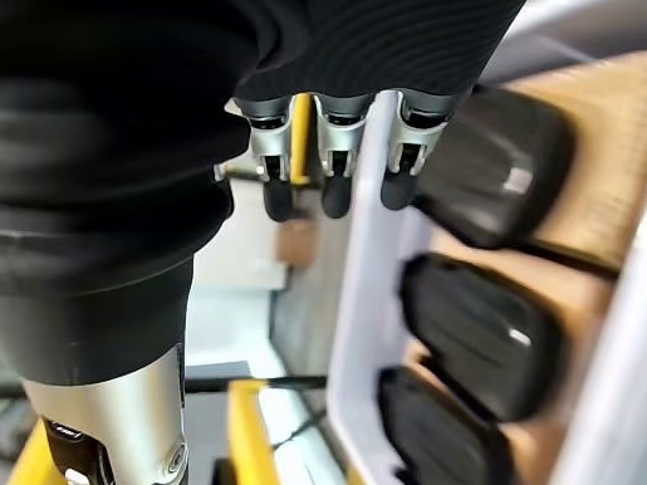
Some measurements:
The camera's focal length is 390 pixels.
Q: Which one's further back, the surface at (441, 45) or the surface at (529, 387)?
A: surface at (529, 387)
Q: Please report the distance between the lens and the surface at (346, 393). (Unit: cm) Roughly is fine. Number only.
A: 61
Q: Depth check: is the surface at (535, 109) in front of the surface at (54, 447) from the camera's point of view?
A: no
